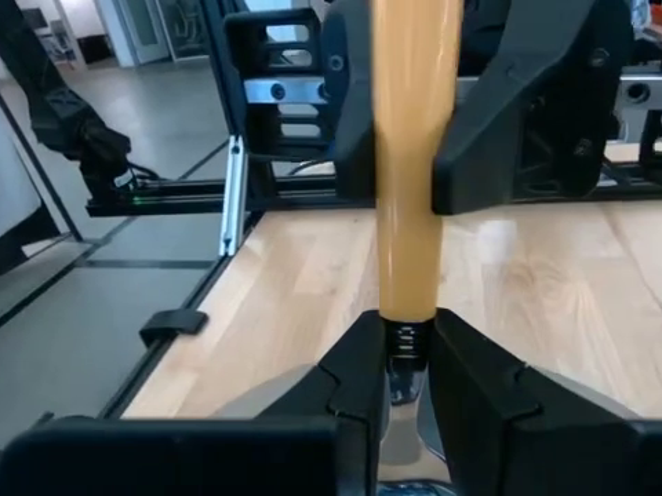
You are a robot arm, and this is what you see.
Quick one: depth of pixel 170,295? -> Approximately 226.1 cm
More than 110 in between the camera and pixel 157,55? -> Yes
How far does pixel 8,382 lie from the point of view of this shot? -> Approximately 187.3 cm
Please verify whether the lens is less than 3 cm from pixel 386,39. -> No
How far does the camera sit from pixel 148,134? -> Approximately 403.7 cm
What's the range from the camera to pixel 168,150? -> Approximately 358.7 cm
